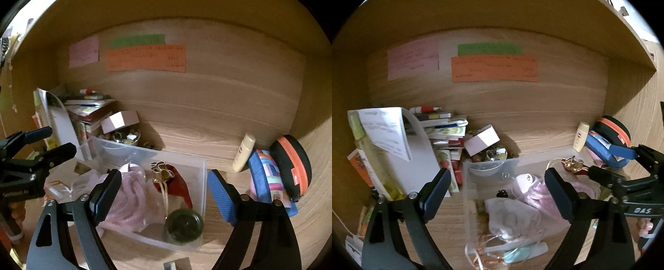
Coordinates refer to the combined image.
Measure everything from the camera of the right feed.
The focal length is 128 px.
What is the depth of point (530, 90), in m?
0.302
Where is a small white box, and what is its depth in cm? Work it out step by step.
Location: (481, 140)
Opposite edges: (465, 149), (495, 131)
Apparent span = √((495 - 465)² + (149 - 131)²) = 35 px
Physical span ≈ 7.2 cm
Distance from the camera = focal length × physical span / apparent span = 128 × 7.2 / 35 = 26.3 cm
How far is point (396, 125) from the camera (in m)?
0.110
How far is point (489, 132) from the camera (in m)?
0.258
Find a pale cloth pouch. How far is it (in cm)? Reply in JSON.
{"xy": [512, 216], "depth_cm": 15.2}
